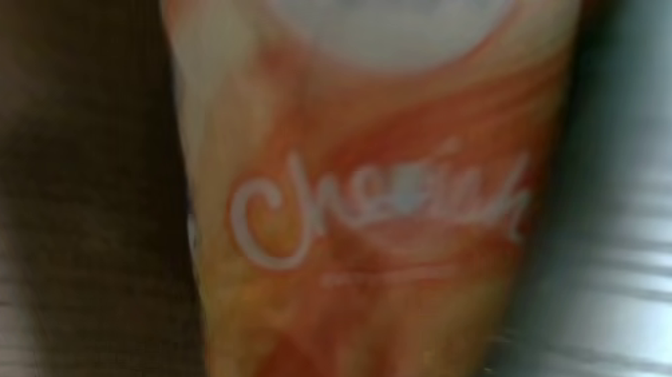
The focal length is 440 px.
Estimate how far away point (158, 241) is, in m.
0.08
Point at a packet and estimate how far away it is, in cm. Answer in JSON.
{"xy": [370, 106], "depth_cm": 5.1}
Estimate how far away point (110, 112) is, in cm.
7.1
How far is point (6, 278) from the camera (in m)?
0.07
